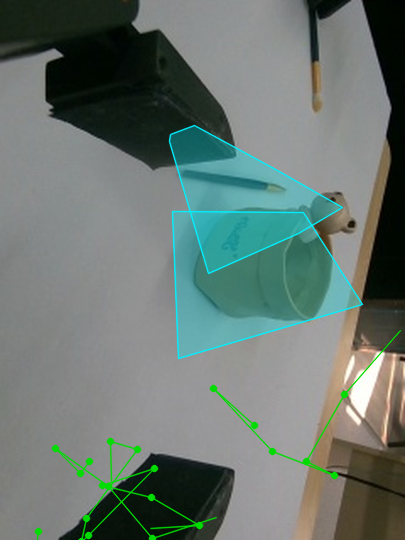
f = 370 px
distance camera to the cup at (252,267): 24.1 centimetres
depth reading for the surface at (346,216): 23.5 centimetres
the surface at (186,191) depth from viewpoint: 27.6 centimetres
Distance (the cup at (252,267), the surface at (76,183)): 11.8 centimetres
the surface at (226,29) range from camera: 32.2 centimetres
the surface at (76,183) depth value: 20.8 centimetres
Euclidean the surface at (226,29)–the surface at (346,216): 20.4 centimetres
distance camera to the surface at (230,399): 30.3 centimetres
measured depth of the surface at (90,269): 21.1 centimetres
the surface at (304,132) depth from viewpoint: 42.7 centimetres
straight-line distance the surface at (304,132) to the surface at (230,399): 30.7 centimetres
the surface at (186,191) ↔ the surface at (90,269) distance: 10.1 centimetres
